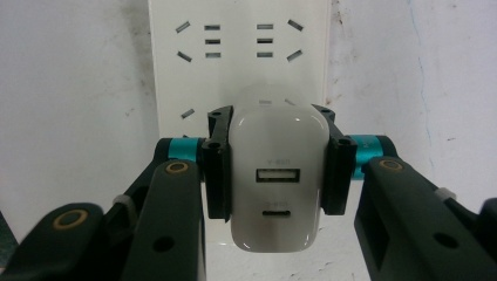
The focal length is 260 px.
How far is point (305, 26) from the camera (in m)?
0.119
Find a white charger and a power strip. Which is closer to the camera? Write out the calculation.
White charger: at (278, 127), depth: about 8.2 cm
Power strip: at (232, 45), depth: about 12.3 cm
Depths: 8.2 < 12.3
Closer: white charger
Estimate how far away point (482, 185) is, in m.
0.162
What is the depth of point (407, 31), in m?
0.143
